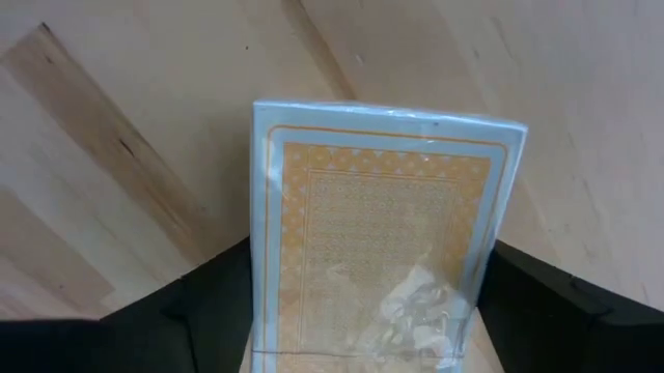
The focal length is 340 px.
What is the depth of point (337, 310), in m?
0.092
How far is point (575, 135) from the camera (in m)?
0.093
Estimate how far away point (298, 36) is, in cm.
8.4
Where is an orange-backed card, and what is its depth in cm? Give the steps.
Pixel: (381, 180)
Edges: (251, 236), (491, 244)
Span in the image = √((491 - 251)² + (244 - 236)²) = 240 px
Actual span ≈ 6.1 cm
Depth = focal length · actual span / span in the image = 340 · 6.1 / 240 = 8.6 cm
